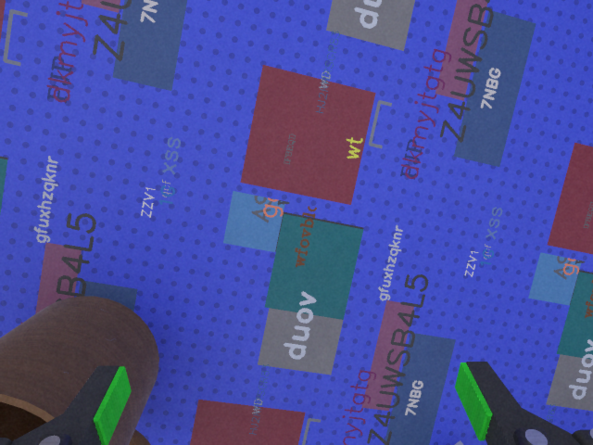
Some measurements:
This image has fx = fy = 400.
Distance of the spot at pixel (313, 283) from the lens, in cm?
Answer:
27.3cm.
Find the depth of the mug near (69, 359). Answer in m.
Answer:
Looks like 0.182m.
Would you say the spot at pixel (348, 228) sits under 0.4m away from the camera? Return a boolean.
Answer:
True
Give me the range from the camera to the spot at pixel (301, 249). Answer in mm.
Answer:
269mm, roughly.
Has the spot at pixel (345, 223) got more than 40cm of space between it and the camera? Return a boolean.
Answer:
False
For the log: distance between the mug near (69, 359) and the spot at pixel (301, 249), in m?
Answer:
They're about 0.144m apart.
